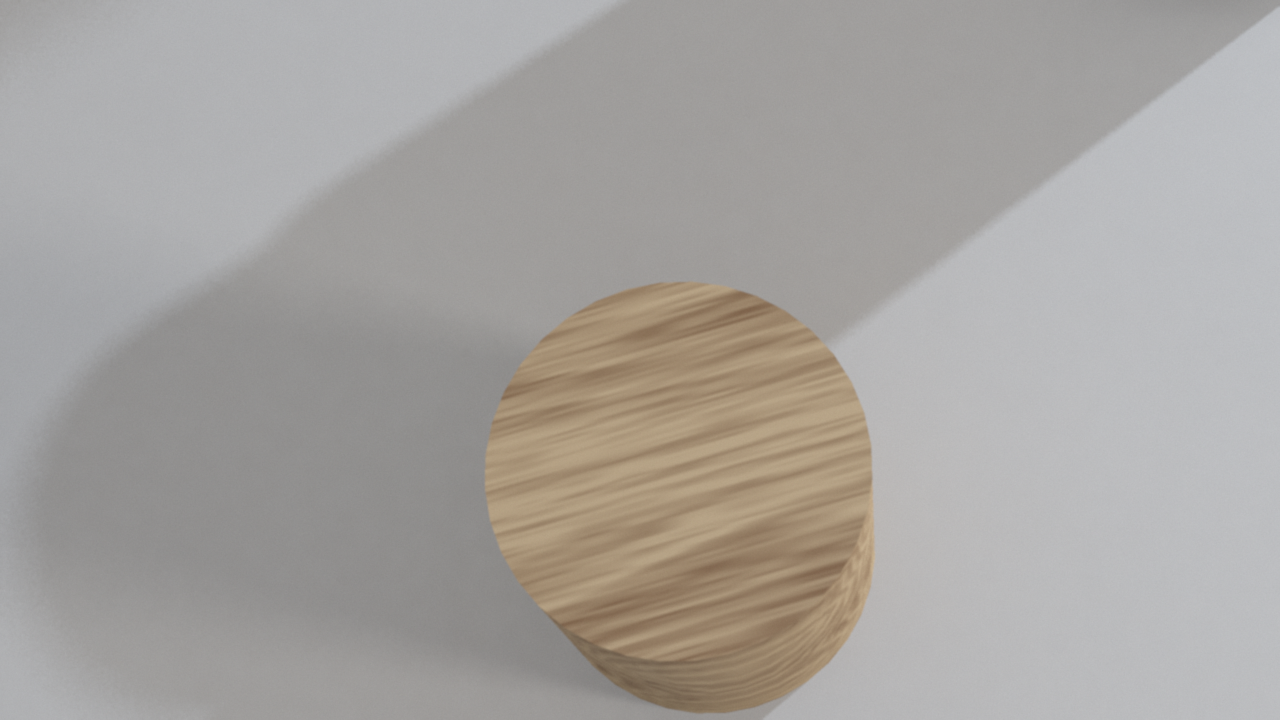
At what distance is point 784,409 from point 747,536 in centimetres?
1.7

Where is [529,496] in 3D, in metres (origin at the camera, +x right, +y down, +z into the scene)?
(-0.014, 0.018, 0.291)

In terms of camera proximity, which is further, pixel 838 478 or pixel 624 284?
pixel 624 284

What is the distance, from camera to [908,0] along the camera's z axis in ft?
1.19

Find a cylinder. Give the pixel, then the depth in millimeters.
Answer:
(687, 494), 289 millimeters

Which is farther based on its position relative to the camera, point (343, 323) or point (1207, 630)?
point (343, 323)

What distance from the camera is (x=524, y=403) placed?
29.4 cm

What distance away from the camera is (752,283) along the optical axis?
35.3cm

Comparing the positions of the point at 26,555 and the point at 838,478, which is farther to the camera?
the point at 26,555

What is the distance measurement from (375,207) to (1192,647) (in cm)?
14.6

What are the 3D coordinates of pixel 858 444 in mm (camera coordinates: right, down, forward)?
(28, 11, 288)

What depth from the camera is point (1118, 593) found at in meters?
0.33

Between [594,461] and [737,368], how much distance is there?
0.02m

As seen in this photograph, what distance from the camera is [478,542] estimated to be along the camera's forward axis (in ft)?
1.14

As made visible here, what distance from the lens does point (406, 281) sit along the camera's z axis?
360 millimetres

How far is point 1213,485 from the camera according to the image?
13.26 inches

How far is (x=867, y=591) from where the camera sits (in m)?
0.33

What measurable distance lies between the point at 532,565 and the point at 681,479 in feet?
0.07
